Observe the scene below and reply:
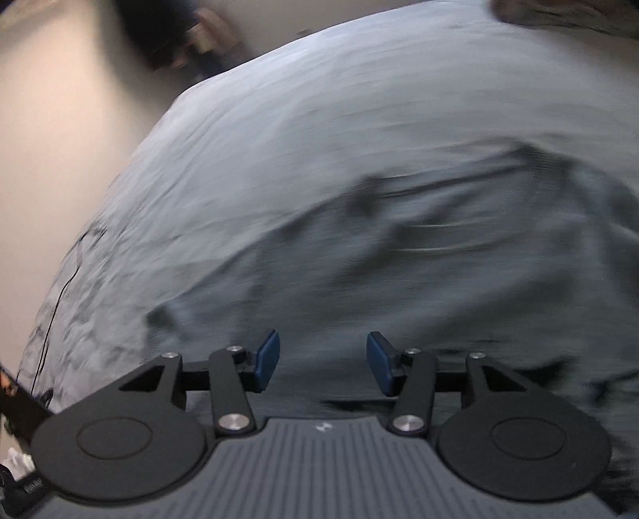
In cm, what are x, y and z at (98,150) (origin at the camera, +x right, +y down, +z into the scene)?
(-133.0, -67.7, 127.7)

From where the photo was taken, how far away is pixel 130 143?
1481 millimetres

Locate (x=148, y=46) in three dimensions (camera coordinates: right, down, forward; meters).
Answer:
(-1.218, -1.523, 1.365)

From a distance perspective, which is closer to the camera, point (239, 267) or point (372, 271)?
point (372, 271)

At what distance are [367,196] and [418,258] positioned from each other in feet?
0.28

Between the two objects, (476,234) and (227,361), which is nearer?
(227,361)

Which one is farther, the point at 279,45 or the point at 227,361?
the point at 279,45

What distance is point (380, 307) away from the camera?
0.20m

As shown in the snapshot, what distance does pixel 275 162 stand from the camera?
0.39m

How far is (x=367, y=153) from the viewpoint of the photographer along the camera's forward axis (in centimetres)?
31.1

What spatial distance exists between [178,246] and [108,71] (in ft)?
6.26

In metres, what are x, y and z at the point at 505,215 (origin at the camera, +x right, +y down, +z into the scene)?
(0.140, -0.038, 0.195)

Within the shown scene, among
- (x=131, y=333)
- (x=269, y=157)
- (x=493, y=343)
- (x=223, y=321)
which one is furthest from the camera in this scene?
(x=269, y=157)

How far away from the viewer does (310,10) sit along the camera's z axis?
1.48m

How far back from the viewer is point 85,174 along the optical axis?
1.22 meters

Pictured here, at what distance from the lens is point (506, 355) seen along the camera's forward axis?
0.475 feet

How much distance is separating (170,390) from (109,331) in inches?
16.13

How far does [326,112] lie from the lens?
1.350 feet

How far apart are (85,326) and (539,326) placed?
63.6 cm

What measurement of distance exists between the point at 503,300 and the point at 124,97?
2.18m

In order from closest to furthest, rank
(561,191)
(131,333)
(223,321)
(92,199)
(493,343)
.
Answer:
(493,343) < (561,191) < (223,321) < (131,333) < (92,199)

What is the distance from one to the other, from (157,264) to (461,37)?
689 mm

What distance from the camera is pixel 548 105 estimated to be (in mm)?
231
